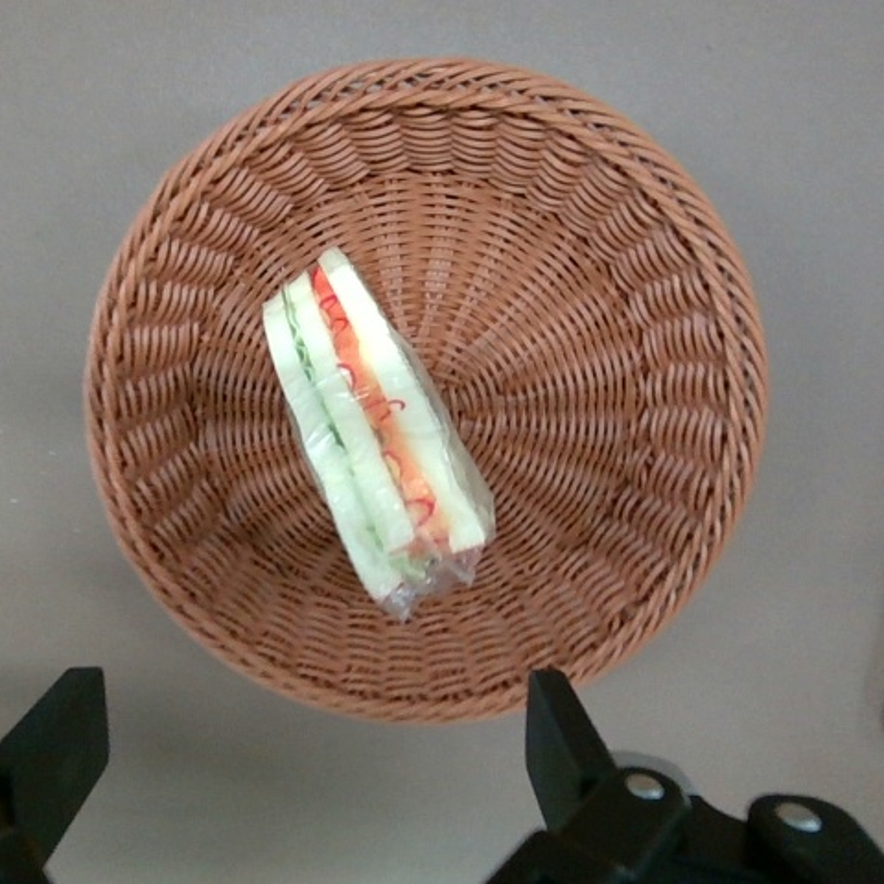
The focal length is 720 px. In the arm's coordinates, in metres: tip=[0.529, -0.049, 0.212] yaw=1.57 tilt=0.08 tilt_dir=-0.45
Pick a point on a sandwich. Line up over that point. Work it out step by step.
Sandwich: at (374, 437)
Going straight down, the gripper lands at: (347, 542)
Offset right in the picture ≈ 0.009 m
Offset up in the picture ≈ 0.034 m
Picture right, in the arm's axes = (cos(yaw), sin(yaw)) = (cos(1.57), sin(1.57)) = (0.001, 1.000)
Picture up, in the arm's axes = (-sin(yaw), cos(yaw)) = (-1.000, 0.001)
Move = offset right · picture right + offset up · picture up = 0.009 · (0.001, 1.000) + 0.034 · (-1.000, 0.001) = (-0.034, 0.009) m
Target = tip + move = (0.529, -0.049) + (-0.034, 0.009) = (0.495, -0.040) m
Length of the move = √((-0.034)² + 0.009²) = 0.035 m
Lined up before moving (within 0.02 m)? 0.035 ≥ 0.02, so no
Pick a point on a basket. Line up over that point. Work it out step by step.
Basket: at (610, 369)
Going straight down, the gripper lands at: (347, 542)
Offset right in the picture ≈ 0.119 m
Offset up in the picture ≈ 0.047 m
Picture right, in the arm's axes = (cos(yaw), sin(yaw)) = (cos(1.57), sin(1.57)) = (0.001, 1.000)
Picture up, in the arm's axes = (-sin(yaw), cos(yaw)) = (-1.000, 0.001)
Move = offset right · picture right + offset up · picture up = 0.119 · (0.001, 1.000) + 0.047 · (-1.000, 0.001) = (-0.047, 0.119) m
Target = tip + move = (0.529, -0.049) + (-0.047, 0.119) = (0.482, 0.070) m
Length of the move = √((-0.047)² + 0.119²) = 0.128 m
Lined up before moving (within 0.02 m)? 0.128 ≥ 0.02, so no
